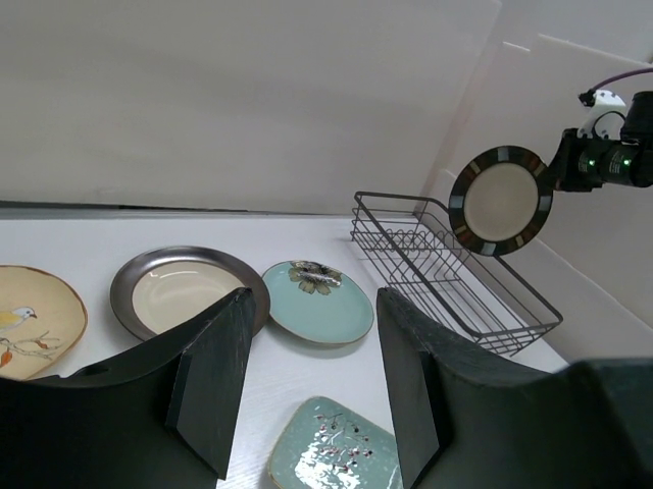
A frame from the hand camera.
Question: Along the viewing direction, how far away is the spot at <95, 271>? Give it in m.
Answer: Estimated at 0.584 m.

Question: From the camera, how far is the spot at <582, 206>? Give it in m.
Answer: 0.808 m, roughly.

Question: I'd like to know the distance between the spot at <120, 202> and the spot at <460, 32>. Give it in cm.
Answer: The distance is about 79.2 cm.

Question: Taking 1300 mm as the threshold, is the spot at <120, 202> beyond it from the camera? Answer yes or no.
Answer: no

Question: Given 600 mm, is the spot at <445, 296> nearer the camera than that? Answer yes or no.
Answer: no

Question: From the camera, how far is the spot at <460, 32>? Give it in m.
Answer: Somewhere near 0.870 m.

